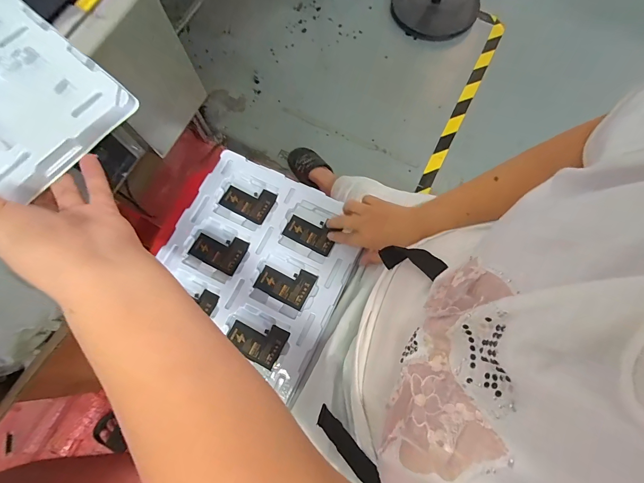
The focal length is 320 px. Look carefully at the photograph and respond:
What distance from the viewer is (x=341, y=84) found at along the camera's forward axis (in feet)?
4.03

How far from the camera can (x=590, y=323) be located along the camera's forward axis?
0.15m

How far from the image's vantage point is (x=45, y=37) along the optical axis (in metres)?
0.29

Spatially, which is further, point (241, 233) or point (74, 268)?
point (241, 233)

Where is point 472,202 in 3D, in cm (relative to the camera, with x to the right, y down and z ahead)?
(17.1, -4.4, 37.0)

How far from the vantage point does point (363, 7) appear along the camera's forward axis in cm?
132.8

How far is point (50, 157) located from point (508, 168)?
427 mm

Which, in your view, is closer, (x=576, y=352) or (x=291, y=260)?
(x=576, y=352)

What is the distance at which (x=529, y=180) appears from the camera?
0.33 m

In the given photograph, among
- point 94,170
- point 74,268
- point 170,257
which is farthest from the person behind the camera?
point 170,257

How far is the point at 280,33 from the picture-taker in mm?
1295

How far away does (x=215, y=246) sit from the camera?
1.698 ft

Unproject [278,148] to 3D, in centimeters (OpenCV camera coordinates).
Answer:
(-15.4, -33.2, 115.6)

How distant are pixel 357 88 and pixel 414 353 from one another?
119.0cm

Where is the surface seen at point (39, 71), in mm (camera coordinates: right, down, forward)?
(-248, -149, 284)

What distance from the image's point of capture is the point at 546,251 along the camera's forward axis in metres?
0.18

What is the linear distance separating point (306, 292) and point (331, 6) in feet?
4.38

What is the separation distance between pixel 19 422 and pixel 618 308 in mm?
1314

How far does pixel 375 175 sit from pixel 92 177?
97.2 centimetres

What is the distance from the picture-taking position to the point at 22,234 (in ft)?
0.59

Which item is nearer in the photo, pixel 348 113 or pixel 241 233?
pixel 241 233

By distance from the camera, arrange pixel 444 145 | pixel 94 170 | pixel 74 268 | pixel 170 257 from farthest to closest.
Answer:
pixel 444 145
pixel 170 257
pixel 94 170
pixel 74 268

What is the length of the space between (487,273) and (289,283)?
32.9 centimetres
